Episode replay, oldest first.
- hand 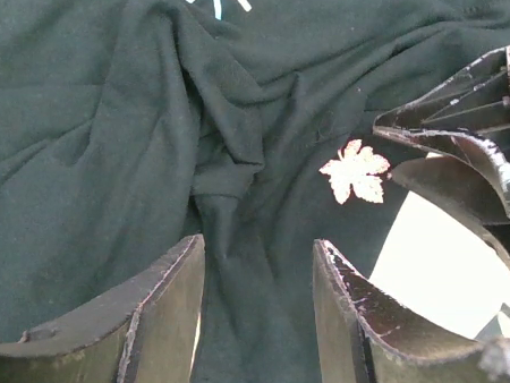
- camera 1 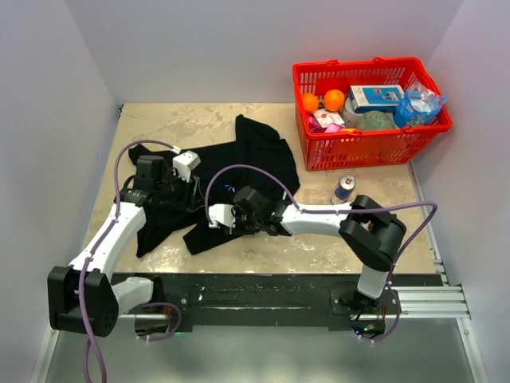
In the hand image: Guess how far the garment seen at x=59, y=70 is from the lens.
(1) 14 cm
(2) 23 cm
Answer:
(2)
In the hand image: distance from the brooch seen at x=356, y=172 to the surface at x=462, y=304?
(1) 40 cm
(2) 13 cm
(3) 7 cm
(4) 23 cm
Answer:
(2)
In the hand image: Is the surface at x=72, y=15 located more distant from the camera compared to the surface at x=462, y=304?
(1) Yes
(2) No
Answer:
(2)
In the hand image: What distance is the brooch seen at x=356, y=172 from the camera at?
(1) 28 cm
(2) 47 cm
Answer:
(1)
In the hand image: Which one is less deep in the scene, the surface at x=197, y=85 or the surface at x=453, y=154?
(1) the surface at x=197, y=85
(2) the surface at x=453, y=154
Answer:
(2)
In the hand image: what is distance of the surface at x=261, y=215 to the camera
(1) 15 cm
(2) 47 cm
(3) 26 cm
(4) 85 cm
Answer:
(3)
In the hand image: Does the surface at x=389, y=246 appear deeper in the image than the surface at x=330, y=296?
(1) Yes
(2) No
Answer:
(1)
